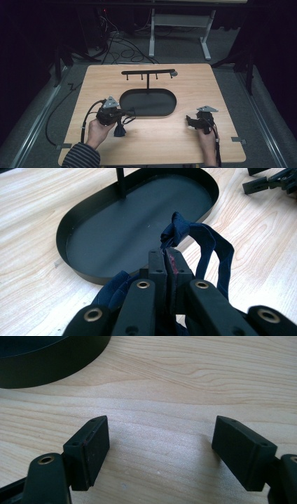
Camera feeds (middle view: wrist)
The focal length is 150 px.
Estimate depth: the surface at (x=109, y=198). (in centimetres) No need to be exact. Roughly 28 cm from the viewpoint.
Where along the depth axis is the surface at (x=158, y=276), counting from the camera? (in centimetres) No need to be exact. Roughly 8 cm.
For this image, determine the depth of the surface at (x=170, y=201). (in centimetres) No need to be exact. Estimated at 29 cm.
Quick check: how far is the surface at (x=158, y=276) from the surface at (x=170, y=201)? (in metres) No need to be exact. Straight line: 0.24 m.
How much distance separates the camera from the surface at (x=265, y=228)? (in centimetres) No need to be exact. The surface at (x=265, y=228) sits about 27 cm away.
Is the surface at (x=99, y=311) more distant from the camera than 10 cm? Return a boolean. false
